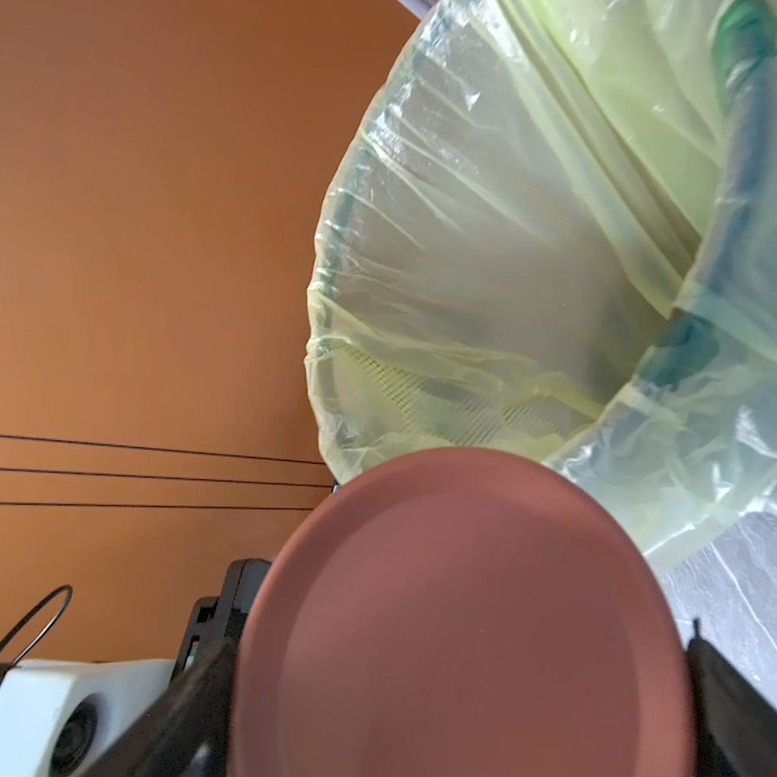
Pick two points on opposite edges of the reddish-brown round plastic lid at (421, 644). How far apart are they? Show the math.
Physical span ≈ 7.3 cm
Endpoints: (241, 644), (679, 644)
Span in the image = 679 - 241 = 438 px
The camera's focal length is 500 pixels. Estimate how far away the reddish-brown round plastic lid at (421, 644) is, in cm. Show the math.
Distance = focal length * physical span / span in the image = 500 * 7.3 / 438 = 8.3 cm
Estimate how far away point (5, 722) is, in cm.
13.6
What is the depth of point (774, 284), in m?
0.131
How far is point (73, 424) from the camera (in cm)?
56.9
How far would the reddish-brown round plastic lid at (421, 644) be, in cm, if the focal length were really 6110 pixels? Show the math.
Distance = focal length * physical span / span in the image = 6110 * 7.3 / 438 = 101.8 cm
